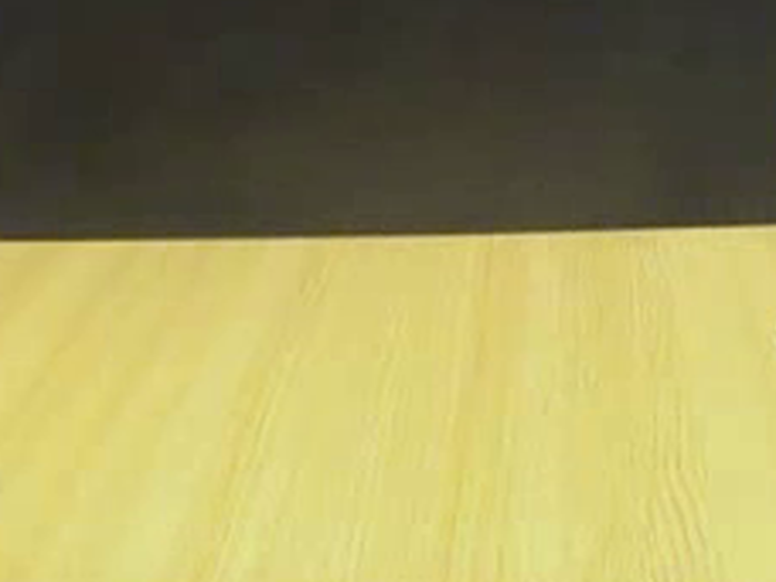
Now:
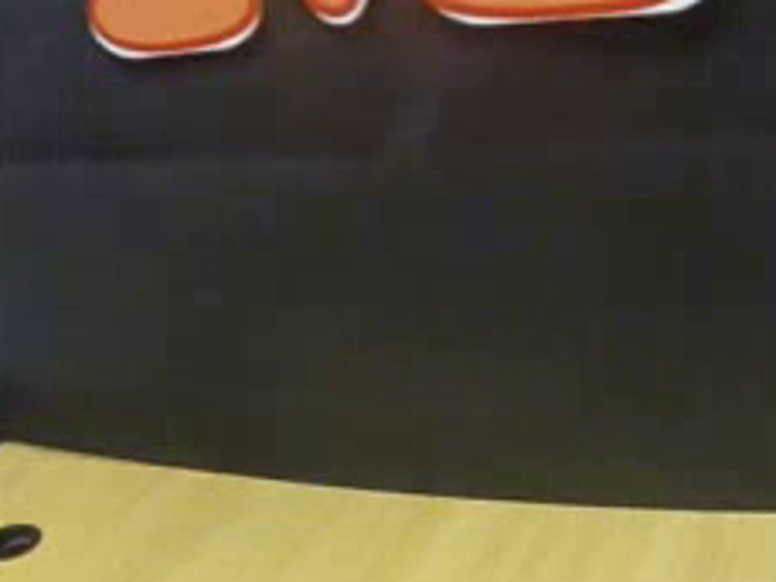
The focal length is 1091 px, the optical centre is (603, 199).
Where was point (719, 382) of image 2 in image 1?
[300, 89]
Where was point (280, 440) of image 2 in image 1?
out of view
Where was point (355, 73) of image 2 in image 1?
out of view
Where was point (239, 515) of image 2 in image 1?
out of view
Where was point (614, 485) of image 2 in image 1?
[209, 211]
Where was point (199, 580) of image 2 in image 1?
out of view
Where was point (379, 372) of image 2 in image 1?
out of view
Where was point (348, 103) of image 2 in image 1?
out of view
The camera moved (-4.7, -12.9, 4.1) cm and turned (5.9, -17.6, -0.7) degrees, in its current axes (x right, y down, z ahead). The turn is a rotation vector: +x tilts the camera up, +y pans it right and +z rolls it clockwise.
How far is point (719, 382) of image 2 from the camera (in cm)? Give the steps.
Match in image 1: (300, 89)
Lens distortion: too large to triangulate
Estimated depth ≈ 62.1 cm
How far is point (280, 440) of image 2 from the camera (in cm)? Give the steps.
Match in image 1: out of view, so can't triangulate
Estimated depth ≈ 73.7 cm
